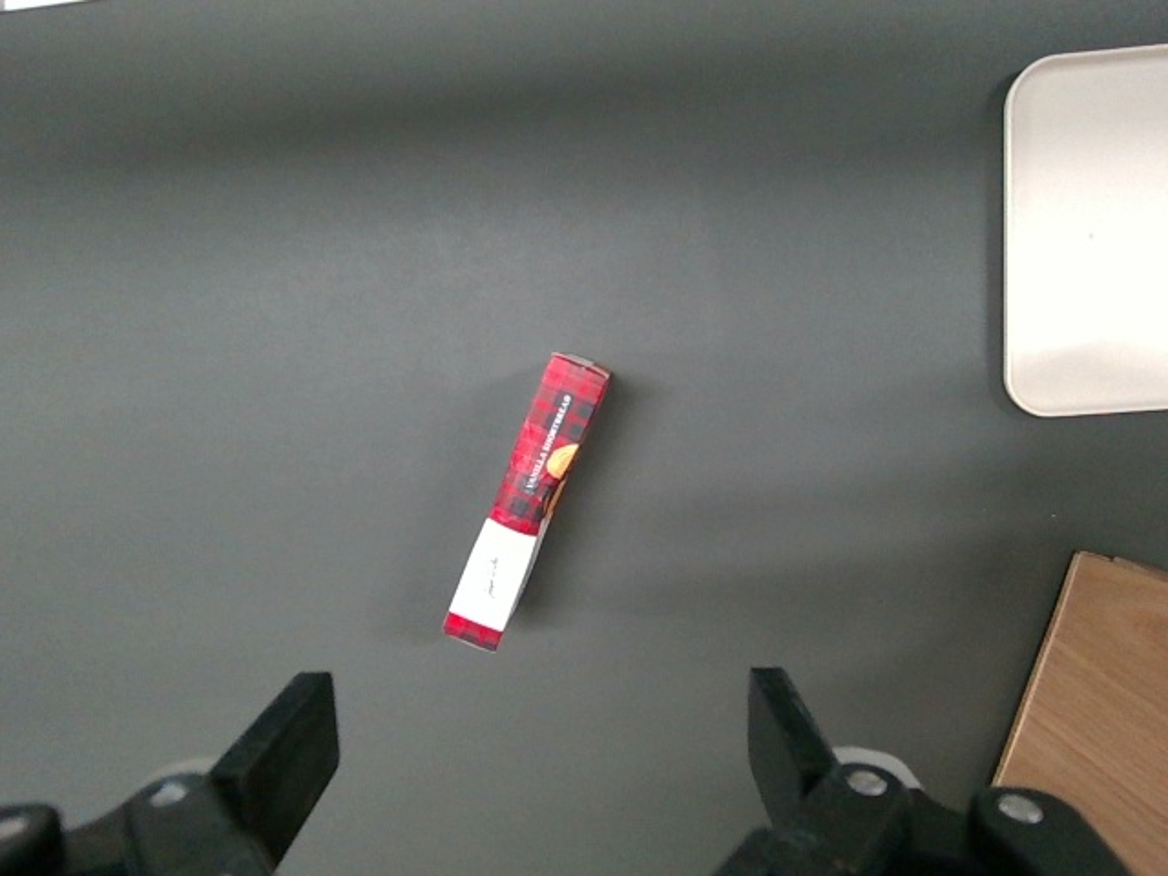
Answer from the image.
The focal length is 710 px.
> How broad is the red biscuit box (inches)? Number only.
1.6
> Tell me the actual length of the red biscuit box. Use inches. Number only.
8.5
